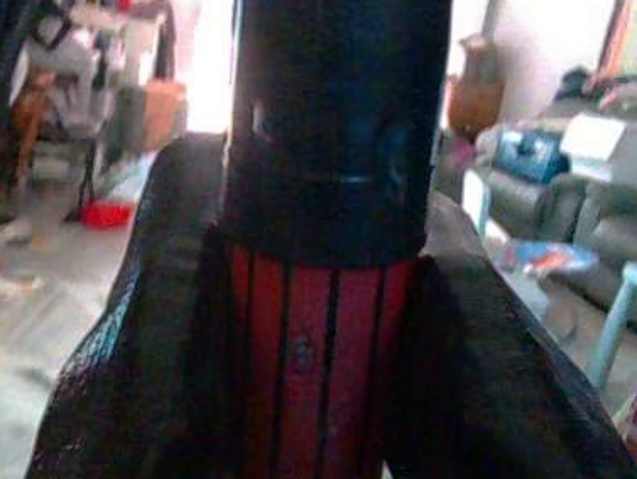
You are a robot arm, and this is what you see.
Depth of the spot at (x=178, y=271) from the viewer?
=> 6.9 cm
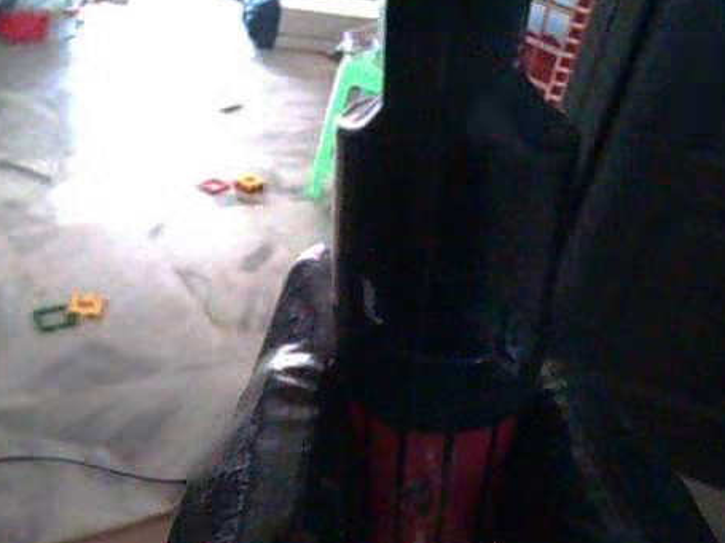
Depth of the spot at (x=692, y=188) from the viewer?
=> 94.9 cm
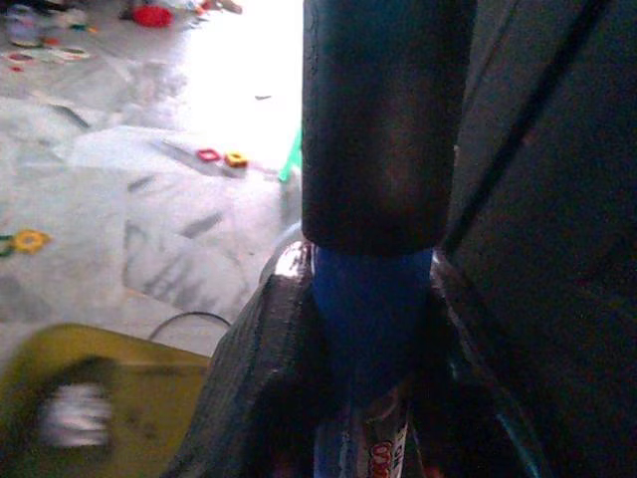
Depth of the spot at (x=523, y=253) from the viewer?
=> 41.6 cm
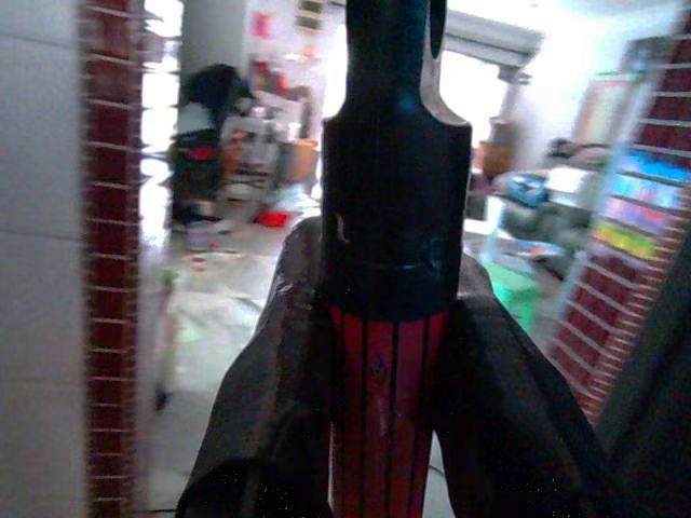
Depth of the spot at (x=114, y=212) from the viewer?
=> 56.8 cm
